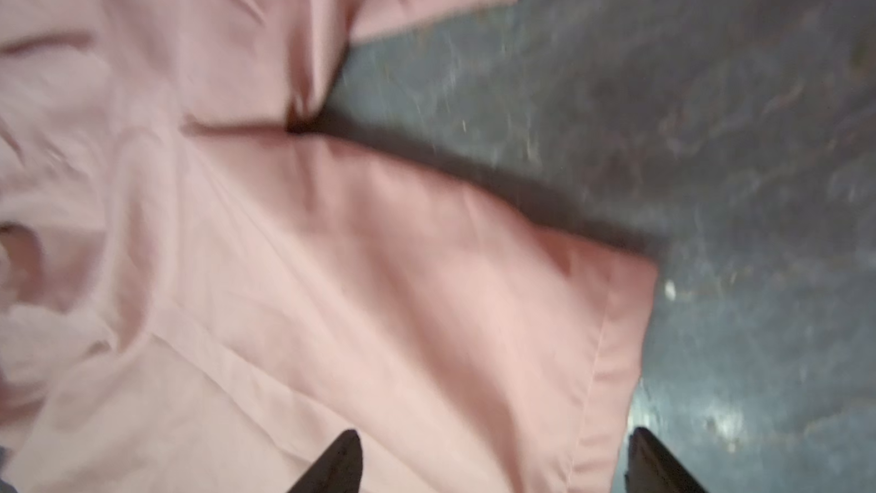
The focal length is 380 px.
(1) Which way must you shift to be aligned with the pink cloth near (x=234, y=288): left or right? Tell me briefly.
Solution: It's left for the pink cloth.
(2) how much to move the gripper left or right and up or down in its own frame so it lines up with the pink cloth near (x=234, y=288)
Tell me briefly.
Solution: Shift 0.142 m left and 0.030 m down.
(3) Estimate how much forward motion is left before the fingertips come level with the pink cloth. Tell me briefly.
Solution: Roughly 0.118 m ahead of the tips.
